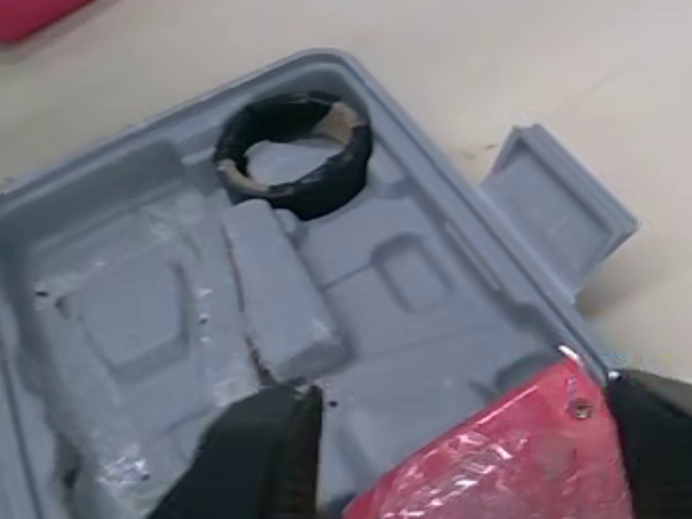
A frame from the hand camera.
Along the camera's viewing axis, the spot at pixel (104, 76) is 297 millimeters out.
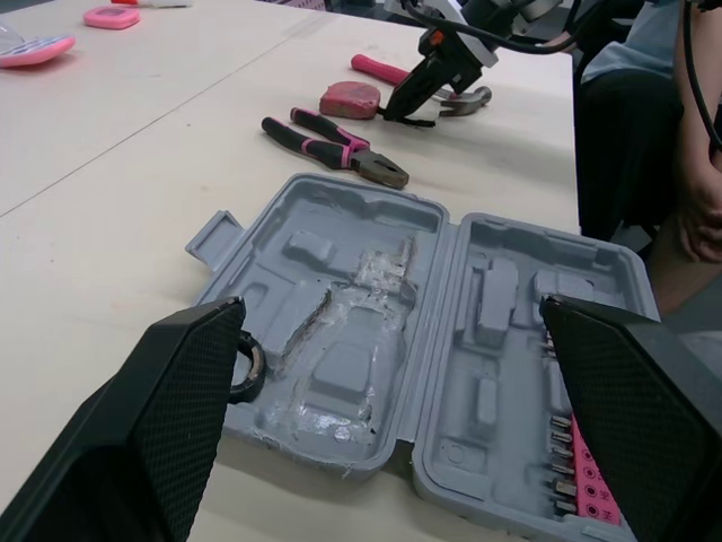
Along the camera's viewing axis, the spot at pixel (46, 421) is 205 millimeters out.
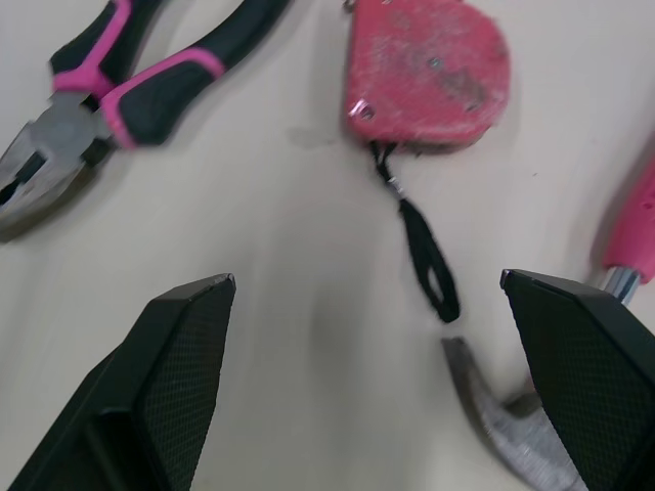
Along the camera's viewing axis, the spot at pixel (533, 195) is 153 millimeters out.
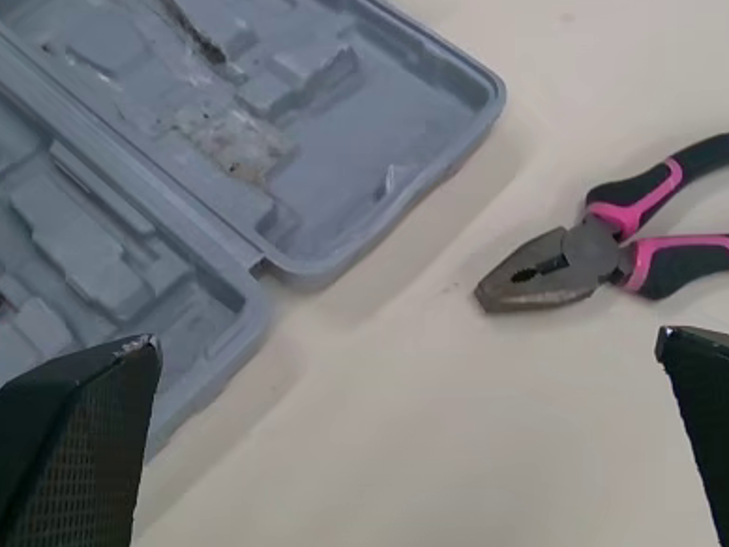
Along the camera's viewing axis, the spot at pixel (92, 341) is 231 millimeters out.
